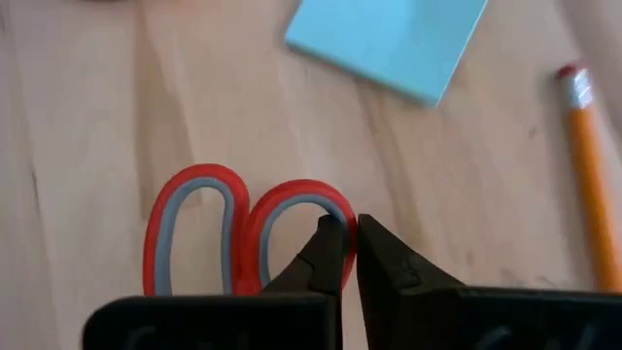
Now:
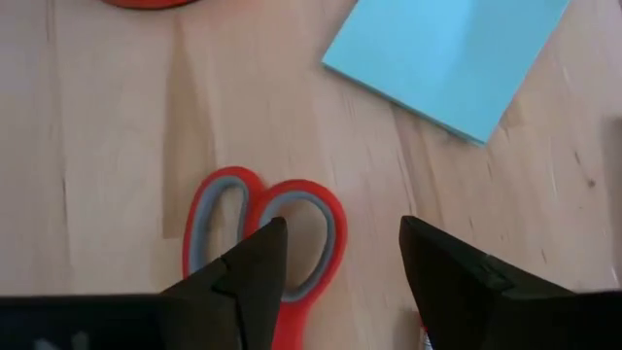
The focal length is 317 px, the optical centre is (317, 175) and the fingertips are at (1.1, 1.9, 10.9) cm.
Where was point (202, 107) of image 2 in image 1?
[173, 98]
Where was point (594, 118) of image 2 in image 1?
[531, 74]
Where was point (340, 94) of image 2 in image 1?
[304, 71]
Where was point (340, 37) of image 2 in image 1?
[300, 16]
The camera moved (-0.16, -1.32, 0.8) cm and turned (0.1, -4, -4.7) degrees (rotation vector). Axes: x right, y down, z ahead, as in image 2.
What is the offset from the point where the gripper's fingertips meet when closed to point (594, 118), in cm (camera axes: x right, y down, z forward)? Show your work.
In image 1: (531, 74)
Lens distortion: small
Corrected for the turn = (531, 74) rotated by (-0.1, 4, 4.7) degrees = (573, 89)
Parallax in y = 89 - 118 = -29 px
Pixels from centre = 89 - 175 = -86 px
Depth = (focal length * move down - pixels from centre * move ahead) / parallax = (317 * (-1.32) - (-86) * 0.8) / (-29) = (-418.44 - (-68.8)) / (-29) = -349.64 / (-29) = 12.1 cm
Right of the camera = (x - centre x) * depth / focal length = (594 - 317) * 12.1 / 317 = 10.6 cm
Down from the camera = (y - centre y) * depth / focal length = (118 - 175) * 12.1 / 317 = -2.2 cm
Offset = (right, down, depth) - fingertips = (10.6, -2.2, 12.1) - (1.1, 1.9, 10.9) = (9.5, -4.1, 1.2) cm
Is that point where the fingertips would close? no
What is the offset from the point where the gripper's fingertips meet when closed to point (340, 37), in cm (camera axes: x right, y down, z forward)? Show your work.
In image 1: (300, 16)
Lens distortion: small
Corrected for the turn = (300, 16) rotated by (-0.1, 4, 4.7) degrees = (335, 17)
Parallax in y = 17 - 37 = -20 px
Pixels from centre = 17 - 175 = -158 px
Depth = (focal length * move down - pixels from centre * move ahead) / parallax = (317 * (-1.32) - (-158) * 0.8) / (-20) = (-418.44 - (-126.4)) / (-20) = -292.04 / (-20) = 14.6 cm
Right of the camera = (x - centre x) * depth / focal length = (340 - 317) * 14.6 / 317 = 1.1 cm
Down from the camera = (y - centre y) * depth / focal length = (37 - 175) * 14.6 / 317 = -6.4 cm
Offset = (right, down, depth) - fingertips = (1.1, -6.4, 14.6) - (1.1, 1.9, 10.9) = (0.0, -8.3, 3.7) cm
Is that point where the fingertips would close? no
